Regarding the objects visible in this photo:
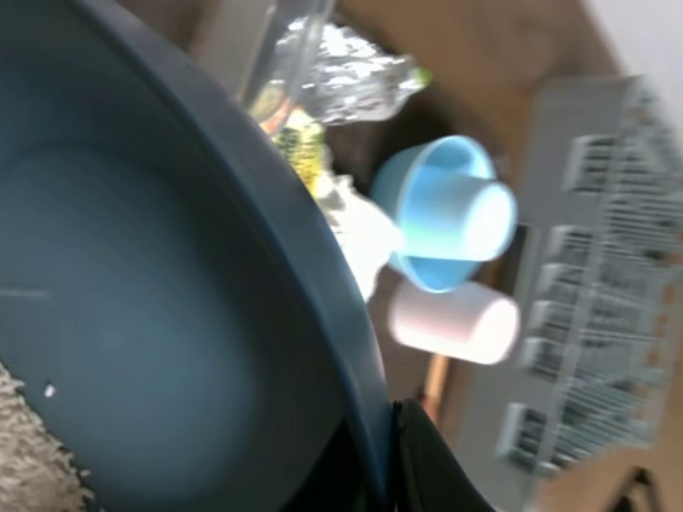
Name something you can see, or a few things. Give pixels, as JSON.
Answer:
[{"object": "plate", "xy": [137, 286]}]

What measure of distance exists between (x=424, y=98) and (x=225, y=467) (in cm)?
32.9

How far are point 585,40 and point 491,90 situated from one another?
0.736 feet

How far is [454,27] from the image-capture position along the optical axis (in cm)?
39.0

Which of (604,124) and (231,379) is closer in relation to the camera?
(231,379)

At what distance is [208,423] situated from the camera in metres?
0.125

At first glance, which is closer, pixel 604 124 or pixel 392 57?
pixel 392 57

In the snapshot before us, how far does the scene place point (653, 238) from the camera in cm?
61.9

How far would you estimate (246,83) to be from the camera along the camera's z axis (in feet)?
0.871

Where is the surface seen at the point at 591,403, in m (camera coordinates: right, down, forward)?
(0.319, 0.188, 0.563)

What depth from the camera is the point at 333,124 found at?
310 millimetres

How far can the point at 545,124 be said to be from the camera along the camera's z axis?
490 millimetres

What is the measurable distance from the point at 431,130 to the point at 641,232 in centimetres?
38.3

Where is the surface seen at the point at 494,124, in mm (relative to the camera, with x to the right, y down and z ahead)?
(154, -133, 454)

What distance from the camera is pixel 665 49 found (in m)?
0.580

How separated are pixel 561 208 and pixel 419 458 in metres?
0.462

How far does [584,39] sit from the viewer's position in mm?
550

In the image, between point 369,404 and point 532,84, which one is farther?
point 532,84
